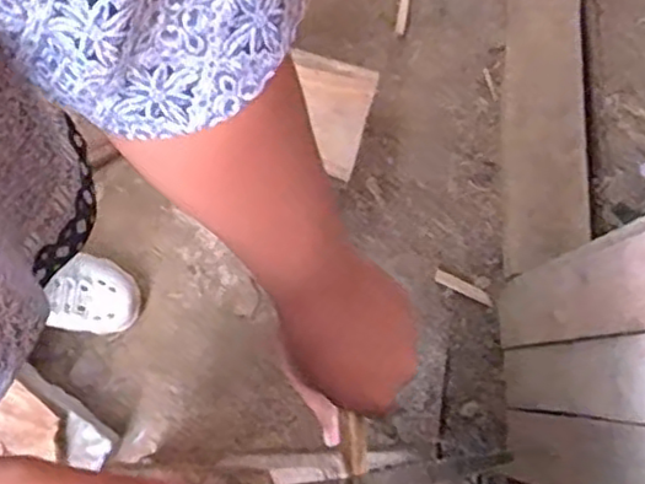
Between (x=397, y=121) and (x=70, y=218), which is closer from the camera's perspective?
(x=70, y=218)

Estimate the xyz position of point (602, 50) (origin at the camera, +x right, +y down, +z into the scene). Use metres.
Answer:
(0.508, -0.347, 1.462)

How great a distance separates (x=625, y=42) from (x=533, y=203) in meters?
0.412

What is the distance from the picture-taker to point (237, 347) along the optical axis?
124.6cm

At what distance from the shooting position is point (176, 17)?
0.264 metres

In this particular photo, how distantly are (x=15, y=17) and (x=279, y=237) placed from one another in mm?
188

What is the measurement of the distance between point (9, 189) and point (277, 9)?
26.2 centimetres

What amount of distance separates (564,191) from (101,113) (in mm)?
1096

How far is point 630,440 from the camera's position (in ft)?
2.648

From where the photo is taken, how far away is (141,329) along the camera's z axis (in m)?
1.251

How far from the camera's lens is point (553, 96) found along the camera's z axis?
1.333m

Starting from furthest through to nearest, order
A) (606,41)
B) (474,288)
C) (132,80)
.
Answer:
(606,41) → (474,288) → (132,80)

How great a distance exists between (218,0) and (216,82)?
35 millimetres

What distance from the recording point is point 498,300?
127.4 cm

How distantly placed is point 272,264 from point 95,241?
0.900 m

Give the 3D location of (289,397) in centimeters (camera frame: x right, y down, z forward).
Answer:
(-5.1, 23.9, 122.6)

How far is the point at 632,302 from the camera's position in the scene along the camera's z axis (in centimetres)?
78.6

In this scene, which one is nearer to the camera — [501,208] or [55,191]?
[55,191]

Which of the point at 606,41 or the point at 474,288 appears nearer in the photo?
the point at 474,288

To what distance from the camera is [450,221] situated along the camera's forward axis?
4.351 feet

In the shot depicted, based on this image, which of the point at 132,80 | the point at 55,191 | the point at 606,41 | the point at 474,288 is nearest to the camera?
the point at 132,80

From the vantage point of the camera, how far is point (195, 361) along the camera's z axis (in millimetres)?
1239

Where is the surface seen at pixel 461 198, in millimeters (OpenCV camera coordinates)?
(231, -73, 1333)
